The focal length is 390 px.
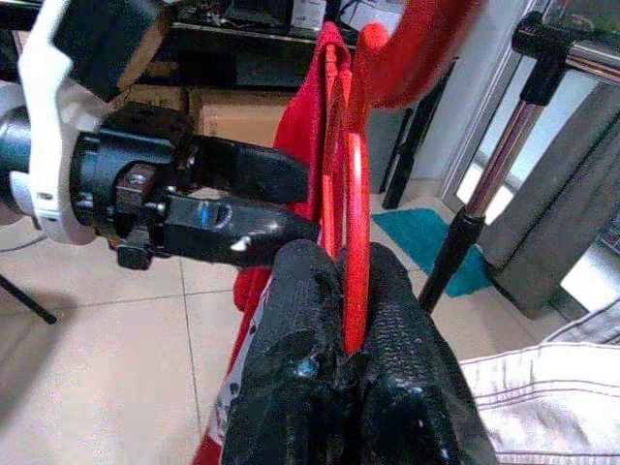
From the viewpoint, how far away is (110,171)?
0.494 ft

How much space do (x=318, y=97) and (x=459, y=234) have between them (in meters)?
0.342

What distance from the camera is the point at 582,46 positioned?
309mm

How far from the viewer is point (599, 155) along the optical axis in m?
0.999

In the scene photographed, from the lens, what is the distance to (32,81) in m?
0.137

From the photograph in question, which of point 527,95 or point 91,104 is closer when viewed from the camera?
point 91,104

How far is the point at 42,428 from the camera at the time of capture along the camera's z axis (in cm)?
83.7

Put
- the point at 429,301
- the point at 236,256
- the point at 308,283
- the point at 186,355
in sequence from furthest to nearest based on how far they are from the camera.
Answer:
1. the point at 186,355
2. the point at 429,301
3. the point at 236,256
4. the point at 308,283

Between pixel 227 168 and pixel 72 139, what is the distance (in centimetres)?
7.1

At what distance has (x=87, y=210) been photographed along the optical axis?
0.524ft

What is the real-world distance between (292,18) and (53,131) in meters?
1.190

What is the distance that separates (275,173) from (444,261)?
12.83 inches

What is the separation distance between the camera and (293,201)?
202mm

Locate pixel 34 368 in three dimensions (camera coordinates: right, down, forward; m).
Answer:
(-0.652, 0.342, 0.917)

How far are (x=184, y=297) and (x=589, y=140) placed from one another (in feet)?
3.816

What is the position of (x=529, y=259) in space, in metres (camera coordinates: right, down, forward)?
(0.670, 0.105, 1.176)

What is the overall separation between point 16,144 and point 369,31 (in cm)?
15.0

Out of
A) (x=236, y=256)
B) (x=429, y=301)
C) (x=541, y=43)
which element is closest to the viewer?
(x=236, y=256)

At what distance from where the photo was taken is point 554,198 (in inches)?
43.07

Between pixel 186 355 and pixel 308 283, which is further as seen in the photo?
pixel 186 355

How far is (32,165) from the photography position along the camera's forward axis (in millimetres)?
148

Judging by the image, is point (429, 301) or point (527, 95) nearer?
point (527, 95)

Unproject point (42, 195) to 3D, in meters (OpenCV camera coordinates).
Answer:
(-0.105, -0.012, 0.152)
